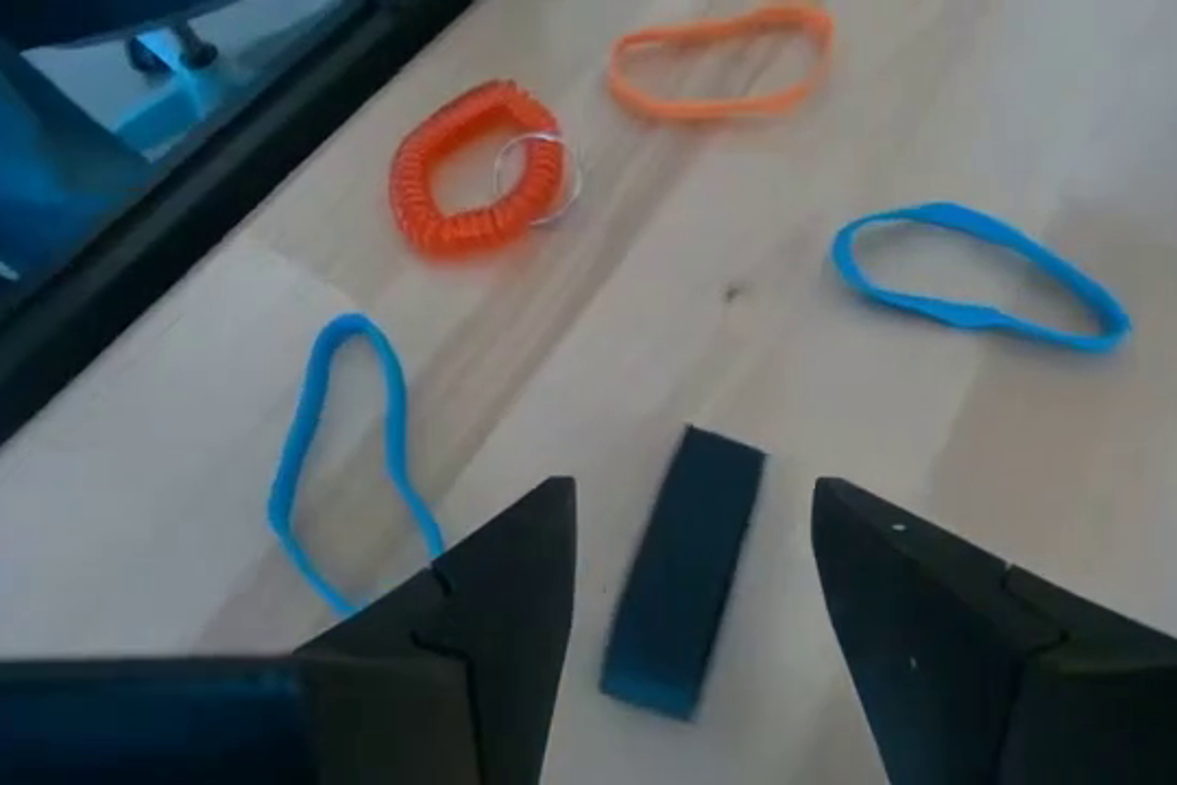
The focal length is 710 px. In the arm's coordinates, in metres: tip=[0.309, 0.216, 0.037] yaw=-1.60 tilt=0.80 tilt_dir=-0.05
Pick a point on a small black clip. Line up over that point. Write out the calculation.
Small black clip: pixel (685, 561)
Where the gripper would land: (687, 556)
Offset right in the image ≈ -0.001 m
Offset up in the image ≈ -0.001 m
Image right, in the arm's axes = (cos(yaw), sin(yaw)) = (cos(-1.60), sin(-1.60)) = (-0.029, -1.000)
Image up, in the arm's axes = (-sin(yaw), cos(yaw)) = (1.000, -0.029)
Move = offset right × image right + offset up × image up = -0.001 × (-0.029, -1.000) + (-0.001) × (1.000, -0.029) = (-0.001, 0.001) m
Target = tip + move = (0.309, 0.216) + (-0.001, 0.001) = (0.308, 0.217) m
Length of the move = √((-0.001)² + 0.001²) = 0.001 m
Lined up before the move (within 0.02 m)? 0.001 < 0.02, so yes
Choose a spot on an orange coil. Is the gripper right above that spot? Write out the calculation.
Orange coil: pixel (478, 162)
Where the gripper would land: (687, 556)
Offset right in the image ≈ -0.054 m
Offset up in the image ≈ 0.111 m
Image right, in the arm's axes = (cos(yaw), sin(yaw)) = (cos(-1.60), sin(-1.60)) = (-0.029, -1.000)
Image up, in the arm's axes = (-sin(yaw), cos(yaw)) = (1.000, -0.029)
Move = offset right × image right + offset up × image up = -0.054 × (-0.029, -1.000) + 0.111 × (1.000, -0.029) = (0.113, 0.051) m
Target = tip + move = (0.309, 0.216) + (0.113, 0.051) = (0.422, 0.267) m
Length of the move = √(0.113² + 0.051²) = 0.124 m
Lined up (within 0.02 m)? 0.124 ≥ 0.02, so no
